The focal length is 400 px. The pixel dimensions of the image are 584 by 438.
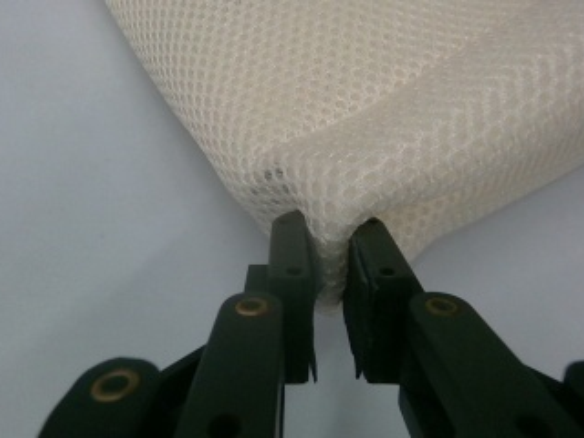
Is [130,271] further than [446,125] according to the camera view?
Yes

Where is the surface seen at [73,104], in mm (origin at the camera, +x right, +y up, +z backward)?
(-90, 47, -161)

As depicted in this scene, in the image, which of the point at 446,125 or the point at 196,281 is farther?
the point at 196,281

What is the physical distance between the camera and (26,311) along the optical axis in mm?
127

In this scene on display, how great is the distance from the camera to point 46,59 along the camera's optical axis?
16.9 centimetres

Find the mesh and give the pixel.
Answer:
(411, 90)

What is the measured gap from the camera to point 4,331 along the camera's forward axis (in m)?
0.12

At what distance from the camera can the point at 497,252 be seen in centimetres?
15.6

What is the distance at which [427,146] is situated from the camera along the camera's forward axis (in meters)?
0.10

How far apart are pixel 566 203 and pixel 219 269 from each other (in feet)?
0.48

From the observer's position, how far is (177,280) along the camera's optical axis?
0.14m

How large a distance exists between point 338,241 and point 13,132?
5.48 inches

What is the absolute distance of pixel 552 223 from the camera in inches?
6.46

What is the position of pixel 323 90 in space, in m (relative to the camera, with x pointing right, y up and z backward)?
(0.010, 0.040, -0.124)

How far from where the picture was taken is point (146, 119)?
162 millimetres

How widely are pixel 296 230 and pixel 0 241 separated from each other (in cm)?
11.0

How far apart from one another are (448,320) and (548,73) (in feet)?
0.23

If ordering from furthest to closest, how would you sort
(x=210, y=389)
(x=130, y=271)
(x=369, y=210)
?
(x=130, y=271) > (x=369, y=210) > (x=210, y=389)
